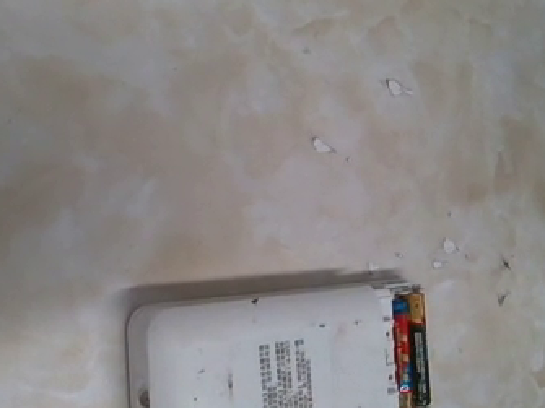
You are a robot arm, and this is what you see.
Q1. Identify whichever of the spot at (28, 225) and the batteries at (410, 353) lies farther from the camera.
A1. the batteries at (410, 353)

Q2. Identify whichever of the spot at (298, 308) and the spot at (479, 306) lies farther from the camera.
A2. the spot at (479, 306)

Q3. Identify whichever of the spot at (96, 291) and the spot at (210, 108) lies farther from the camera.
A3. the spot at (210, 108)

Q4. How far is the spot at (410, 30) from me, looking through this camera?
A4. 29.0 centimetres

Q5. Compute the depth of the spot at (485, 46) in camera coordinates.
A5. 32.4 centimetres

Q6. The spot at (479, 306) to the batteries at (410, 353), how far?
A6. 6.8 centimetres

